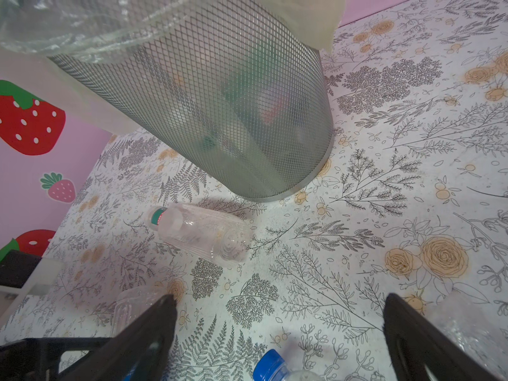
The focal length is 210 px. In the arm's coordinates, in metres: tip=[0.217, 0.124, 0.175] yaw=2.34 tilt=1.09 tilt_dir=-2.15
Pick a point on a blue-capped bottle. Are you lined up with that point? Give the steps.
Blue-capped bottle: pixel (265, 368)
Where the gripper would land, going straight down: (344, 326)
Error right in the image ≈ -0.070 m
Error up in the image ≈ -0.032 m
Image right, in the arm's axes = (cos(yaw), sin(yaw)) = (cos(2.34), sin(2.34)) = (-0.696, 0.718)
Image up, in the arm's axes = (-sin(yaw), cos(yaw)) = (-0.718, -0.696)
Move = error right × image right + error up × image up = -0.070 × (-0.696, 0.718) + (-0.032) × (-0.718, -0.696) = (0.072, -0.028) m
New position = tip + move = (0.217, 0.124) + (0.072, -0.028) = (0.289, 0.096) m
Distance to move = √(0.072² + (-0.028)²) = 0.077 m
Lined up (within 0.02 m)? 0.077 ≥ 0.02, so no
